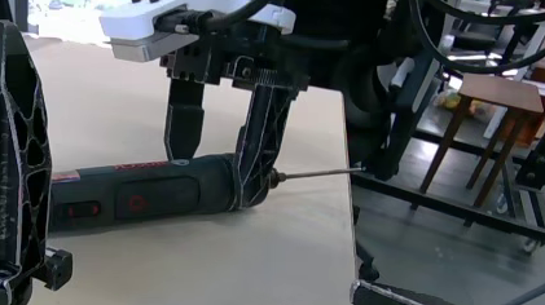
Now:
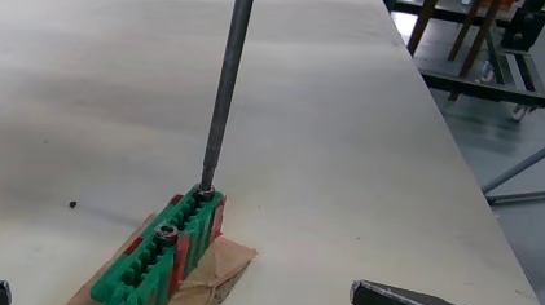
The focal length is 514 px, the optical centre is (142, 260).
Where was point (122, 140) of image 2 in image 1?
[143, 285]
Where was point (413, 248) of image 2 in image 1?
out of view
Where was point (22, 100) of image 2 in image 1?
[84, 248]
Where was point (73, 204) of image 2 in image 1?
out of view
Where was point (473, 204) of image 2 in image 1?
out of view
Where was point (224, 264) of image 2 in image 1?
out of view
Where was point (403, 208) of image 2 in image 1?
out of view
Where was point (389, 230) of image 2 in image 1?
out of view
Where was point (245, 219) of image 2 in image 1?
out of view
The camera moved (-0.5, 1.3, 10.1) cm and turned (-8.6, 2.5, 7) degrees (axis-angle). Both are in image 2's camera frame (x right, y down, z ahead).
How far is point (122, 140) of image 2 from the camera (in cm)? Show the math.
In image 1: (143, 285)
Lens distortion: small
With the camera's turn undone = (143, 285) rotated by (8.6, -2.5, -7) degrees = (119, 209)
Parallax in y = 209 - 140 = 69 px
Pixels from centre = 209 - 260 = -51 px
Depth = (focal length * move down - pixels from centre * move ahead) / parallax = (514 * 1.3 - (-51) * 10.1) / 69 = (668.2 - (-515.1)) / 69 = 1183.3 / 69 = 17.1 cm
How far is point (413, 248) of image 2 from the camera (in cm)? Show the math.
In image 1: out of view, so can't triangulate
Estimated depth: about 13.4 cm
